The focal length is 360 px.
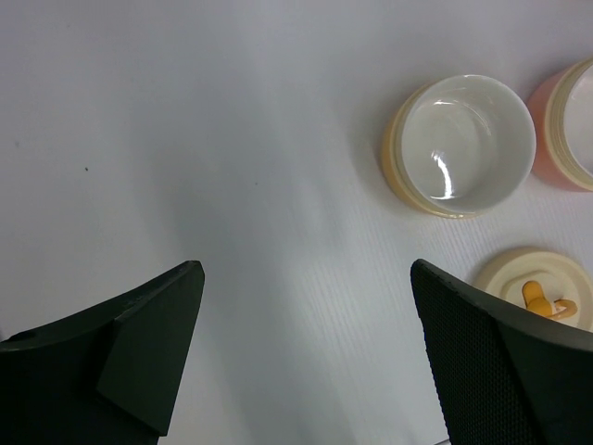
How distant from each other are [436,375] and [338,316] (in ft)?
0.732

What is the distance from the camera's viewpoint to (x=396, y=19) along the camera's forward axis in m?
0.325

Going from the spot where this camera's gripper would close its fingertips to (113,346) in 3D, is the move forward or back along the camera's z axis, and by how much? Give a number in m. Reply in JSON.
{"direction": "back", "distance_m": 0.066}

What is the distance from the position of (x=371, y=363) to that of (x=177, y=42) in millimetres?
345

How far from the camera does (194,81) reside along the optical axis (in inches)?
12.62

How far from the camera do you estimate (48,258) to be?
325 millimetres

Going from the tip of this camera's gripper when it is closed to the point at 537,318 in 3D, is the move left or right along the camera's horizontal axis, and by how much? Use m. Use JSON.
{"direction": "right", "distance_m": 0.057}

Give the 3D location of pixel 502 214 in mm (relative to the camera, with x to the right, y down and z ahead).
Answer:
(192, -8, 342)

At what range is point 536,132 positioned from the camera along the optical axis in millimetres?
309

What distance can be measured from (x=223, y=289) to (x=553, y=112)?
12.59 inches

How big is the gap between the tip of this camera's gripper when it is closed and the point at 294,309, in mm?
199

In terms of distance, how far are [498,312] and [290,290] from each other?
0.848ft

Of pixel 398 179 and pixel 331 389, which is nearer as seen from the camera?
pixel 398 179

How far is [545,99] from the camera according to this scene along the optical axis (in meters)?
0.302

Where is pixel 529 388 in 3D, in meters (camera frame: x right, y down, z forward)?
(0.044, 0.032, 0.069)

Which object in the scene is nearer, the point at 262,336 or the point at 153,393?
the point at 153,393

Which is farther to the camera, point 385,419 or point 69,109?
point 385,419

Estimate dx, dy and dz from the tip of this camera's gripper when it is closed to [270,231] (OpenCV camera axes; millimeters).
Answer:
(-29, -12, 183)

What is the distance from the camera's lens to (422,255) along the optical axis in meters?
0.341

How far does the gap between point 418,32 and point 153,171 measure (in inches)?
10.67

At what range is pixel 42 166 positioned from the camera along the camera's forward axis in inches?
12.57

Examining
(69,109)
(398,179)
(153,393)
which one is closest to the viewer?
(153,393)

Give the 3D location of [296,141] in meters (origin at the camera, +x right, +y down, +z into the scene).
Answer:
(-0.004, -0.074, 0.328)

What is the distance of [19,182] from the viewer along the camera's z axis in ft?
1.048

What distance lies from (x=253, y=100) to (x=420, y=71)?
15.5 centimetres

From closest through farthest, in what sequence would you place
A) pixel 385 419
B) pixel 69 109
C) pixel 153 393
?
pixel 153 393 → pixel 69 109 → pixel 385 419

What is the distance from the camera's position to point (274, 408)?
0.344 metres
